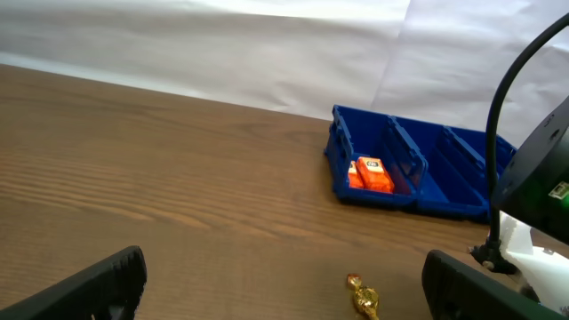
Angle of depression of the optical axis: 32°
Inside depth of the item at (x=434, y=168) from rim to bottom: 7.8 cm
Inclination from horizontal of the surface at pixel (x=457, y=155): 88°
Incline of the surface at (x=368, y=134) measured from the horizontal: 88°
